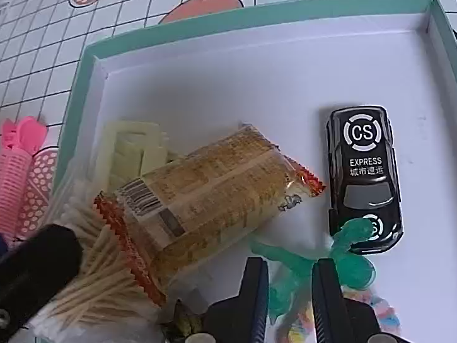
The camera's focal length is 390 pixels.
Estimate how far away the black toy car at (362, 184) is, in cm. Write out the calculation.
Real span ~ 6.9 cm
Endpoints: (357, 107), (367, 253)
Span in pixels = sqrt((367 - 357)**2 + (253 - 107)**2) = 146 px
Depth = focal length * real span / span in pixels = 390 * 6.9 / 146 = 18.4 cm
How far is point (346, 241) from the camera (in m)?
0.16
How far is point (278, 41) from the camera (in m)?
0.24
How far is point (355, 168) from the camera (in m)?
0.17
